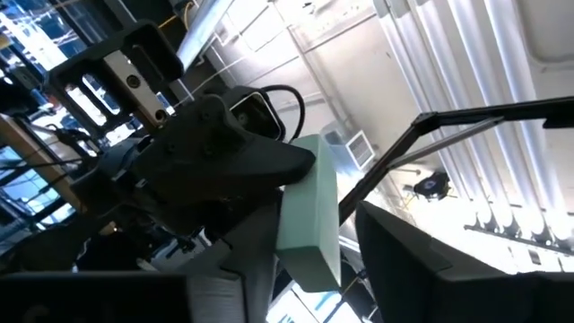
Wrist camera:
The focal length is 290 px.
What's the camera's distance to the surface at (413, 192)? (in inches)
around 129.1 in
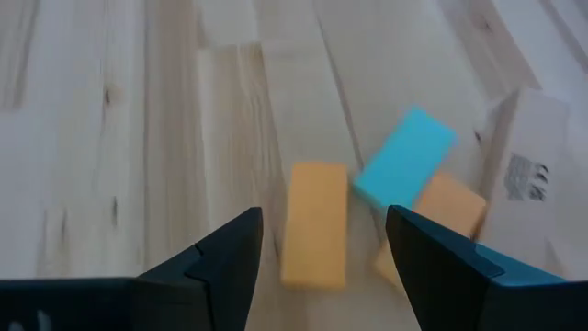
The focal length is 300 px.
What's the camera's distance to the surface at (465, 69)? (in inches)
around 7.8 in
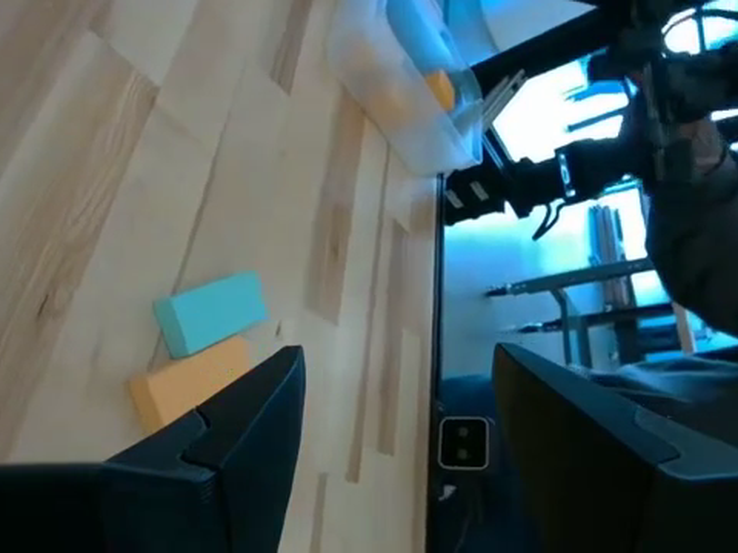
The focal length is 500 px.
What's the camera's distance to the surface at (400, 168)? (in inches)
around 19.8 in
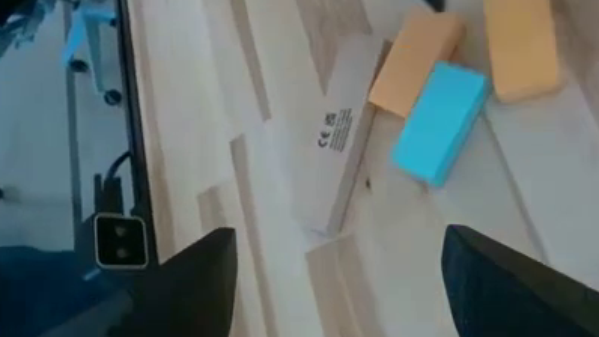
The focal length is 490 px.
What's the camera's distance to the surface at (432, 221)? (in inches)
around 10.4 in
